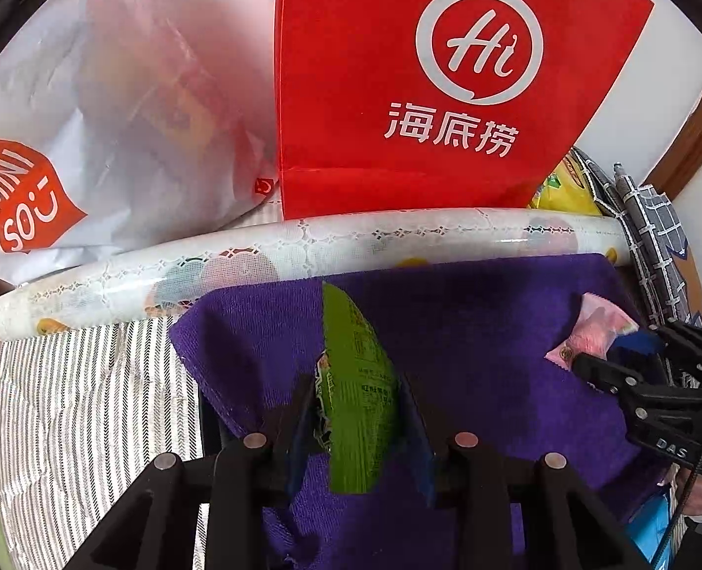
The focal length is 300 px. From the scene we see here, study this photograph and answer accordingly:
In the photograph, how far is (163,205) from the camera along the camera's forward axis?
148 mm

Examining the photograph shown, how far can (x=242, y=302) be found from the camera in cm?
14.6

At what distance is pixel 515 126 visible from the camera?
16.6 centimetres

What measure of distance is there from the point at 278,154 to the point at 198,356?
0.128 m

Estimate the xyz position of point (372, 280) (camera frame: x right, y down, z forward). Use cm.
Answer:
(1.2, -0.2, 16.4)

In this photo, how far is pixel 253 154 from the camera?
224 millimetres

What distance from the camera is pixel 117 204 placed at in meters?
0.125

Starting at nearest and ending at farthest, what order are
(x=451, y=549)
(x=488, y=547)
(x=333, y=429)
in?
(x=488, y=547) < (x=333, y=429) < (x=451, y=549)

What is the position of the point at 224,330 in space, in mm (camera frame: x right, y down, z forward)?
(-62, 22, 139)

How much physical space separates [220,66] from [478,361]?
0.278 m

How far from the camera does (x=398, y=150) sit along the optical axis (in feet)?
0.601

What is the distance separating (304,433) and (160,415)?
11.3 centimetres

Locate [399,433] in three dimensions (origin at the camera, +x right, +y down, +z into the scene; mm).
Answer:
(18, 55, 102)

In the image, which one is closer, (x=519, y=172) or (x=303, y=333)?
(x=303, y=333)

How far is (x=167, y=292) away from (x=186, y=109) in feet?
0.346

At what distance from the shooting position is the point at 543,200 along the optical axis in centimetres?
24.2

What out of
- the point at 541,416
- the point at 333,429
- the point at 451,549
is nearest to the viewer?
the point at 333,429

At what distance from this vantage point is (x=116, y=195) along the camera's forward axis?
12.1 cm

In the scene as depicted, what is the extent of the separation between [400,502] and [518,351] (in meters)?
0.124

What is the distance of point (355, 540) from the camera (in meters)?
0.111

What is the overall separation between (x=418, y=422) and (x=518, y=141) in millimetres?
201

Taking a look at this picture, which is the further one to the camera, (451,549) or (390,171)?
(390,171)

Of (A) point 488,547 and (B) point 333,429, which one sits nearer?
(A) point 488,547
